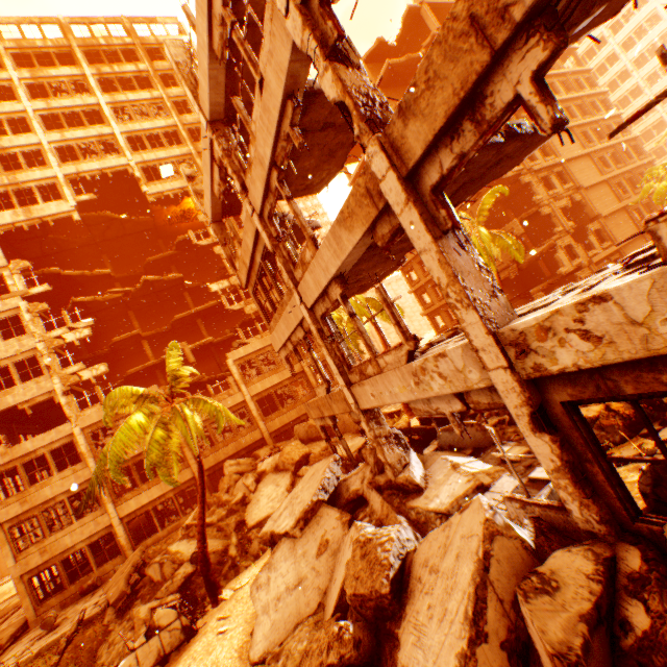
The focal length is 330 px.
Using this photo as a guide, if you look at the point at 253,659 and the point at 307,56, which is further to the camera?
the point at 253,659

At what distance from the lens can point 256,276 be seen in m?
12.2

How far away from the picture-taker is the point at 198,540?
37.1 feet

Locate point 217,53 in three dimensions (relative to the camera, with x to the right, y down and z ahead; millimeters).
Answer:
(-2695, -6490, 7734)

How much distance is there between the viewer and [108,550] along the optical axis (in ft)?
87.8

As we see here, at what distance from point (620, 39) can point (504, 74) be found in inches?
2748

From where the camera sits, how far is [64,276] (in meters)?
25.5

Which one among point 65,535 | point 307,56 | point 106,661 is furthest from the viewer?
point 65,535

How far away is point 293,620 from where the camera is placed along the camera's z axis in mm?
7145

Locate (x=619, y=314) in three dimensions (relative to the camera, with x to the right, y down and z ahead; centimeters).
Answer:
(256, -17, 299)

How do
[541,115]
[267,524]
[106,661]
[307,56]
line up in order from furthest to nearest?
1. [106,661]
2. [267,524]
3. [307,56]
4. [541,115]

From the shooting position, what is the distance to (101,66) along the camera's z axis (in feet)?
93.5

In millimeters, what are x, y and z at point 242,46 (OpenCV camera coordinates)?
(-1851, -5828, 6770)

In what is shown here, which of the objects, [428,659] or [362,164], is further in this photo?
[362,164]

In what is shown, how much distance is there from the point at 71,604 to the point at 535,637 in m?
25.2

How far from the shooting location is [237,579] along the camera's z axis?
11469mm

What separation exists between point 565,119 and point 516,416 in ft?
10.8

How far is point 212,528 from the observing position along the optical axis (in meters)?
16.4

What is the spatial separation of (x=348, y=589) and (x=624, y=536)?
13.3ft

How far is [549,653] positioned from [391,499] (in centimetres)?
571

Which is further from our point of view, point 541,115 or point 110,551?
point 110,551

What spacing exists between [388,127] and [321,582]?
896cm

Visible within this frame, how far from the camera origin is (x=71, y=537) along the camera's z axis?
19297 millimetres
